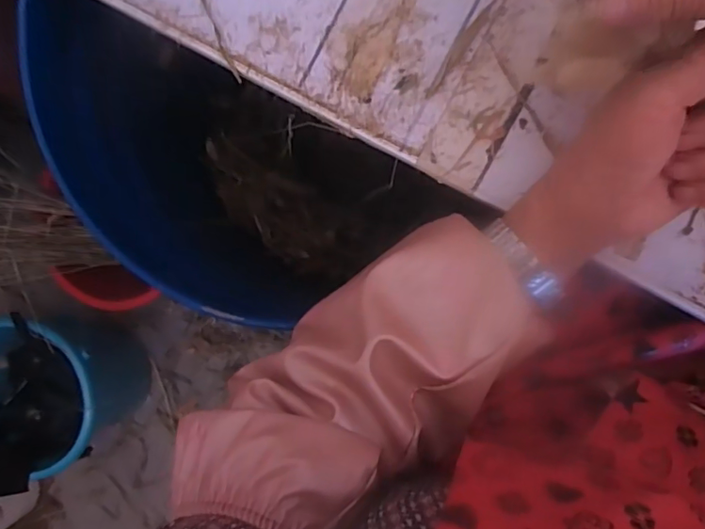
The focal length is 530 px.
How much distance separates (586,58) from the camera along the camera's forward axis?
24.4cm

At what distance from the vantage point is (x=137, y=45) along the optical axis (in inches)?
20.60

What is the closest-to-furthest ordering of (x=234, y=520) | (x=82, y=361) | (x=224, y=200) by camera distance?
(x=234, y=520)
(x=224, y=200)
(x=82, y=361)

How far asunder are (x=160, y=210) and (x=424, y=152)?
33.7 cm

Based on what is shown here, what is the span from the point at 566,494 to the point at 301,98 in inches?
10.49

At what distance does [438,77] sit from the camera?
0.328 m

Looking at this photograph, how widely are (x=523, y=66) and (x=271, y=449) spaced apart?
0.834 ft

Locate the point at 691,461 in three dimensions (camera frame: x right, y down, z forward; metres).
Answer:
(0.187, 0.109, 0.278)

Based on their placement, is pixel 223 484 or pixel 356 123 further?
pixel 356 123

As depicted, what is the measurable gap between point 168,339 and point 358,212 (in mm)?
456

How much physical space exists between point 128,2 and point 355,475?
324mm

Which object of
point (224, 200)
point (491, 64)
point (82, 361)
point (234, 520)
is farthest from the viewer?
point (82, 361)

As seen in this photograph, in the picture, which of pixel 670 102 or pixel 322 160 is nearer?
pixel 670 102

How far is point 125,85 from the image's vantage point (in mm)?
510

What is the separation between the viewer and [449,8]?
32.7 centimetres

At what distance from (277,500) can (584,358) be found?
0.703ft

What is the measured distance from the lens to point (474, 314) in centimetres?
26.7

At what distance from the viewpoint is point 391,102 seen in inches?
13.09

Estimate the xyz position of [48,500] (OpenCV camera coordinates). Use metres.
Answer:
(-0.539, 0.420, 0.924)

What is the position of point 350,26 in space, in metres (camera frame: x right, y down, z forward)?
(-0.001, -0.141, 0.335)

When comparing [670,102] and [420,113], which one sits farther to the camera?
[420,113]

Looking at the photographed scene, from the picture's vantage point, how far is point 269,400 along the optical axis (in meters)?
0.288

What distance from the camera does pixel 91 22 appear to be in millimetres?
469
